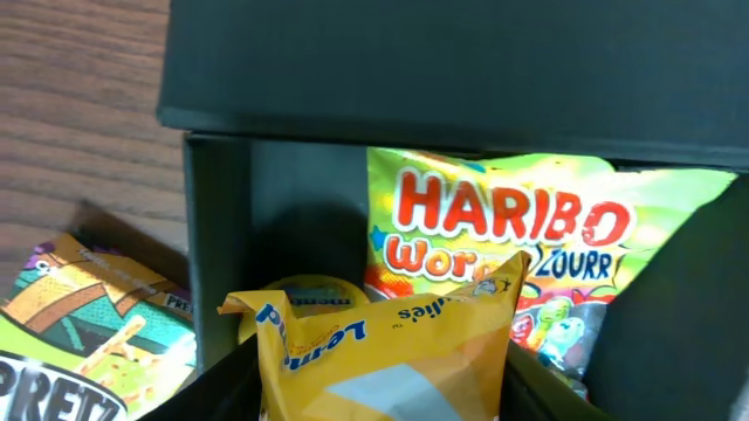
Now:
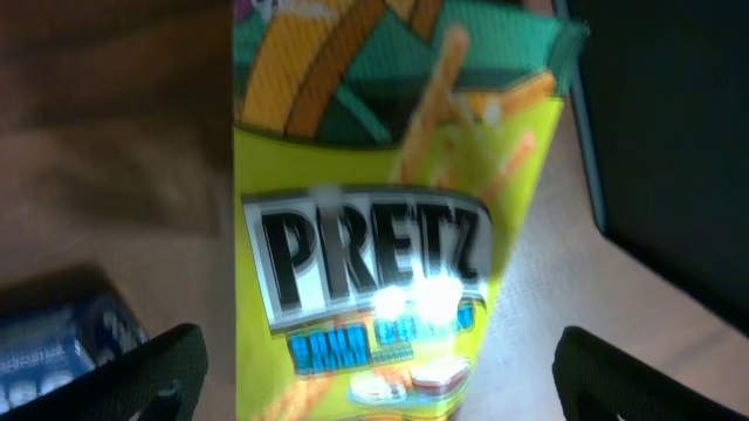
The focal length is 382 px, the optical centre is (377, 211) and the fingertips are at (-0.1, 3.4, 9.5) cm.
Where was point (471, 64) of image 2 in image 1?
[141, 335]
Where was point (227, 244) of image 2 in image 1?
out of view
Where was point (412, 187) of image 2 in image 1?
[85, 379]
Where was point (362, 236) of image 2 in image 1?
[45, 393]
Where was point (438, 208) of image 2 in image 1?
[97, 395]
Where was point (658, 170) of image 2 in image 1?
out of view
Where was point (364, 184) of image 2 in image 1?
[58, 367]
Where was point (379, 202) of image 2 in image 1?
[63, 378]
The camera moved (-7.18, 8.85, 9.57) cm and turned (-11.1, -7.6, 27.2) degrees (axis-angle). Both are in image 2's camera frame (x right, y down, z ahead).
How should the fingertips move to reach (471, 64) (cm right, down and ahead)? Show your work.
Same point in image 1: (141, 335)
Lens distortion: small
Without the rotation = (141, 335) rotated by (11.1, 7.6, -27.2) degrees = (271, 326)
Parallax in y = 326 - 64 = 262 px
Pixels from centre = 326 - 211 = 115 px
Depth = (focal length * move down - pixels from centre * move ahead) / parallax = (382 * 8.85 - 115 * 9.57) / 262 = (3380.7 - 1100.55) / 262 = 2280.15 / 262 = 8.7 cm
Right of the camera = (x - centre x) * depth / focal length = (471 - 377) * 8.7 / 382 = 2.1 cm
Down from the camera = (y - centre y) * depth / focal length = (64 - 211) * 8.7 / 382 = -3.3 cm
Offset = (right, down, depth) - fingertips = (2.1, -3.3, 8.7) - (-0.1, 3.4, 9.5) = (2.2, -6.7, -0.8) cm
Is that point where the fingertips would close? no
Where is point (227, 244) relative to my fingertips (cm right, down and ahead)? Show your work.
Same point in image 1: out of view, so can't triangulate
Estimated depth ≈ 12.5 cm
Right of the camera = (x - centre x) * depth / focal length = (227 - 377) * 12.5 / 382 = -4.9 cm
Down from the camera = (y - centre y) * depth / focal length = (244 - 211) * 12.5 / 382 = 1.1 cm
Offset = (right, down, depth) - fingertips = (-4.9, 1.1, 12.5) - (-0.1, 3.4, 9.5) = (-4.8, -2.3, 3.0) cm
Is that point where the fingertips would close? no
